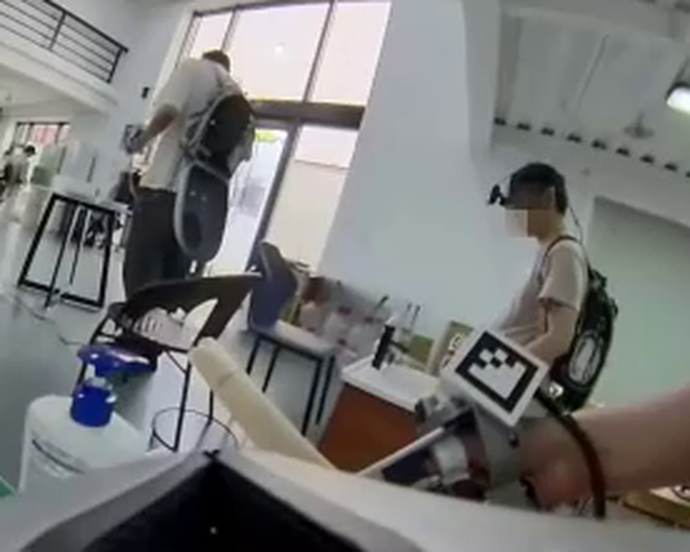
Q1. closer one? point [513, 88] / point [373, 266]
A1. Point [513, 88].

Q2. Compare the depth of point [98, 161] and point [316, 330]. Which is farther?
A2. Point [98, 161].

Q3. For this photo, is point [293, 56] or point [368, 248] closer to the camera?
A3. Point [368, 248].

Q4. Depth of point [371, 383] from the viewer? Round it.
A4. ~1.3 m.

